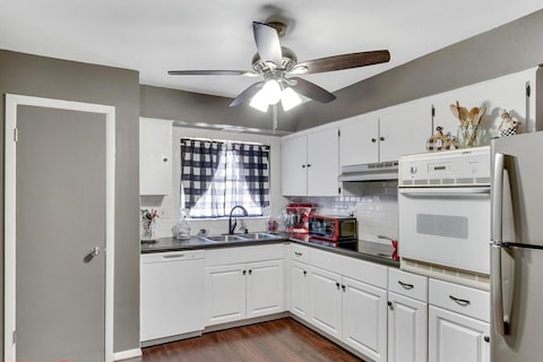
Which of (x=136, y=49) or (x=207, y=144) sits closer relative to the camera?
(x=136, y=49)

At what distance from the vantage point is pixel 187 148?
3889 millimetres

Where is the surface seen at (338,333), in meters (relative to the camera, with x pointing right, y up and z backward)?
(0.59, -1.36, -3.06)

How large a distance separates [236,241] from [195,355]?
3.66ft

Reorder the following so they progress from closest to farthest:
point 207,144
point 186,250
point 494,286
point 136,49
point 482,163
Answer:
point 494,286 < point 482,163 < point 136,49 < point 186,250 < point 207,144

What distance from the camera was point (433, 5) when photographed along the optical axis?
2.05 m

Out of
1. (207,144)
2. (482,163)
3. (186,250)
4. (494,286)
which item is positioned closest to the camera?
(494,286)

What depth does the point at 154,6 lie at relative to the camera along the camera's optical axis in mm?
1935

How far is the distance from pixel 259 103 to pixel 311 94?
37 cm

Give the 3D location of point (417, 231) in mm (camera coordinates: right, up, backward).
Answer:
(1025, -357, -2484)

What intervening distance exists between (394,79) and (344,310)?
6.76 ft

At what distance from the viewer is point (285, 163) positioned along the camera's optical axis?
445cm

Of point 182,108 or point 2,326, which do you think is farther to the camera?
point 182,108

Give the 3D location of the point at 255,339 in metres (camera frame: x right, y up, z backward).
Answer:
(-0.17, -1.52, -3.21)

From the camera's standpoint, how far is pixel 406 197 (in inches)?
102

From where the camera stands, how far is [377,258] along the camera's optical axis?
2.73 metres

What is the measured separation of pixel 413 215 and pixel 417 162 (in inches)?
15.1

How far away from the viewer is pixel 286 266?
12.2ft

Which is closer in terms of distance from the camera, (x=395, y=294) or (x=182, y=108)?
(x=395, y=294)

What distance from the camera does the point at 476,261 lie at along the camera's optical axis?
214cm

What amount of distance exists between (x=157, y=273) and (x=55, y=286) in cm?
82

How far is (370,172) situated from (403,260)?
2.83 ft

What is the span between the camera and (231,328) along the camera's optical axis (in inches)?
136
